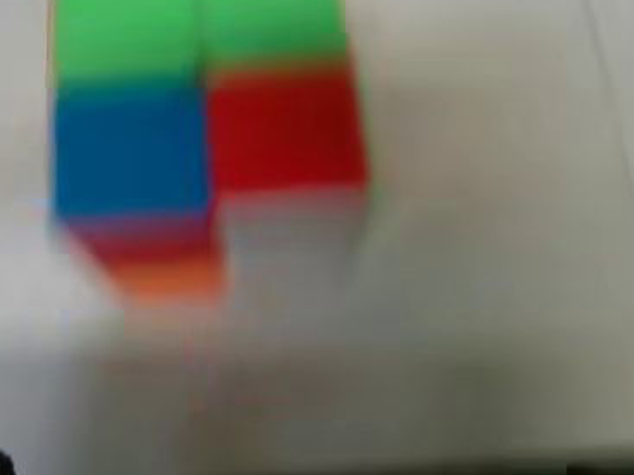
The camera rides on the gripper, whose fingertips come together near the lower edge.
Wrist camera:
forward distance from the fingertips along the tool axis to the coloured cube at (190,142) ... 0.02 m.
